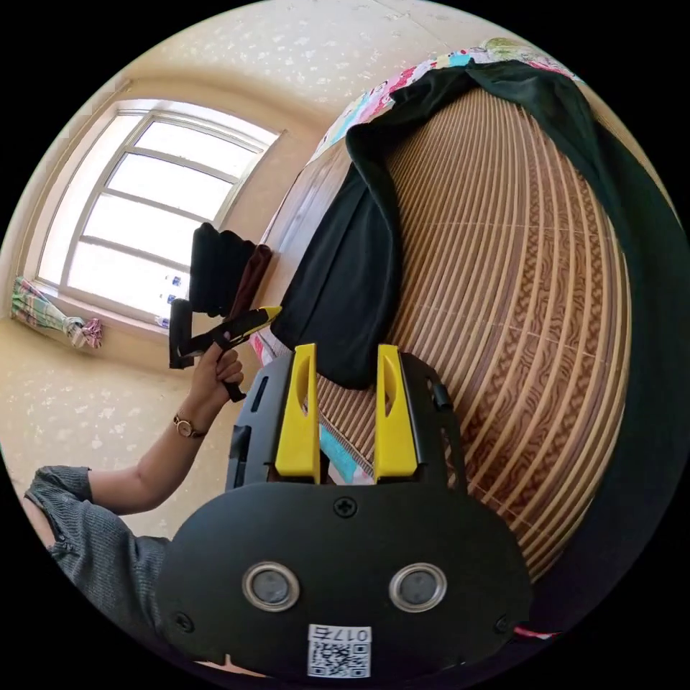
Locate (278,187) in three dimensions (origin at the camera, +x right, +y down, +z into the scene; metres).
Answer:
(-0.508, -1.248, 1.184)

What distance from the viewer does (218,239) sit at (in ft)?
1.760

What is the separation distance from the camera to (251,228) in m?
1.226

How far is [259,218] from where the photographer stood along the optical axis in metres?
1.217

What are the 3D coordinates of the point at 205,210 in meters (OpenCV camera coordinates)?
(-1.111, -1.126, 1.131)

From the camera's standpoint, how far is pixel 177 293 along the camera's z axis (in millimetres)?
1213

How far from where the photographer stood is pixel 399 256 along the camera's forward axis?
0.580ft

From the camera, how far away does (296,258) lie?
41.0cm

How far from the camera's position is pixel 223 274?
1.943 ft

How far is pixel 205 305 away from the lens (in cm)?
61.2

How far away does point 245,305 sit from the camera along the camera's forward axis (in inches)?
25.71
